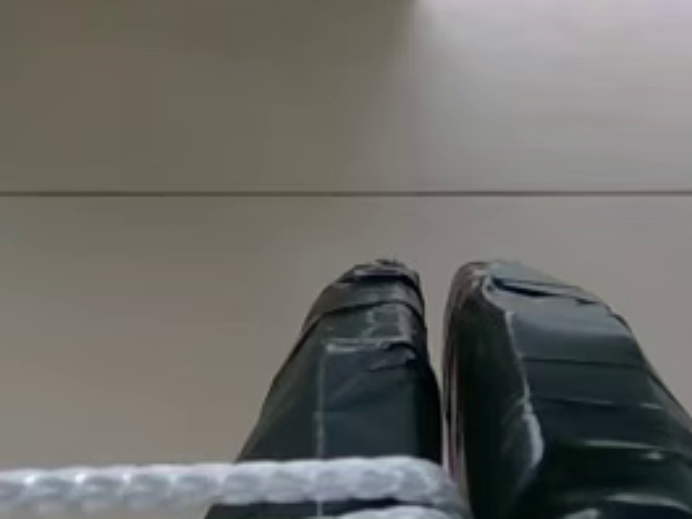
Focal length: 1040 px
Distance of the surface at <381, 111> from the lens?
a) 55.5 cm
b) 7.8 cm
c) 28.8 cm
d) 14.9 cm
c
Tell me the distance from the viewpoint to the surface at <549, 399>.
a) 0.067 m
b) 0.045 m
a
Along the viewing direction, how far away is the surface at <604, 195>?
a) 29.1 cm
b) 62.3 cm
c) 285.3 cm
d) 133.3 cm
a
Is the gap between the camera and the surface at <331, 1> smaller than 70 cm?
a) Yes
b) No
a
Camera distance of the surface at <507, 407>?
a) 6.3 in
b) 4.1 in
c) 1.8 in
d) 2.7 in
d
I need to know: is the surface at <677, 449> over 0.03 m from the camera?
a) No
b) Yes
b
